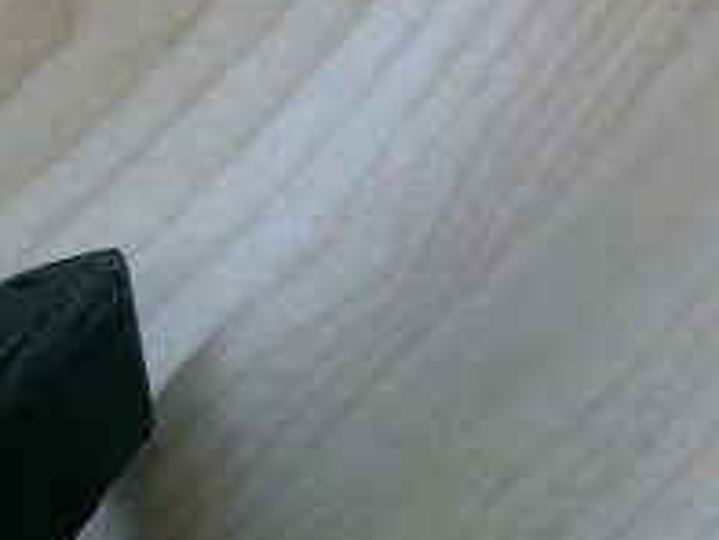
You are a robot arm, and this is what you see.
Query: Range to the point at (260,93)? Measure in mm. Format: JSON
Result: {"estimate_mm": 119}
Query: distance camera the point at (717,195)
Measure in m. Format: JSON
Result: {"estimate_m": 0.103}
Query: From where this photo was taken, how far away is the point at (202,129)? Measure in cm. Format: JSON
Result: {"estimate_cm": 11.8}
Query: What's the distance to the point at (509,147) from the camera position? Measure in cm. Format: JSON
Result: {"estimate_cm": 11.0}
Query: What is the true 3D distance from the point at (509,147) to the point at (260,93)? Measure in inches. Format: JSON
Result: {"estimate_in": 1.5}
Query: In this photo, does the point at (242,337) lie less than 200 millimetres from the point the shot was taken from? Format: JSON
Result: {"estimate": true}
